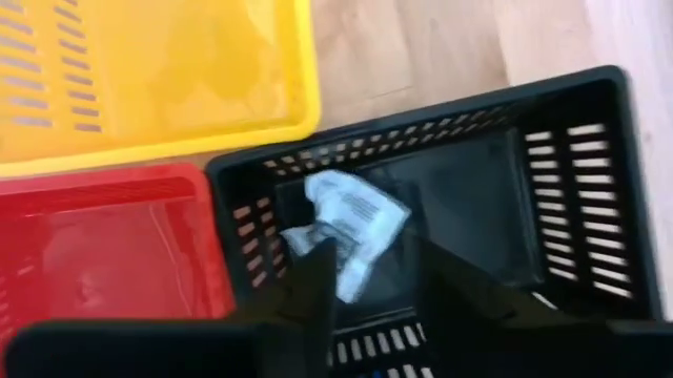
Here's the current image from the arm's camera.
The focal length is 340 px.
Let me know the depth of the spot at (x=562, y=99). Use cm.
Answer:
13.3
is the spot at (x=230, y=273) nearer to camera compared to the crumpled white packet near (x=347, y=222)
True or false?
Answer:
true
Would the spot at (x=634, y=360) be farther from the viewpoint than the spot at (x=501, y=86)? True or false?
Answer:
false
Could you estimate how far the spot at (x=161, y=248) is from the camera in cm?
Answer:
16.9
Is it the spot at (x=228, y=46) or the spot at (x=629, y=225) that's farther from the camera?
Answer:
spot at (x=228, y=46)
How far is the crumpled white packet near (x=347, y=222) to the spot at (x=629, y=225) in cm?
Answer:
11.2
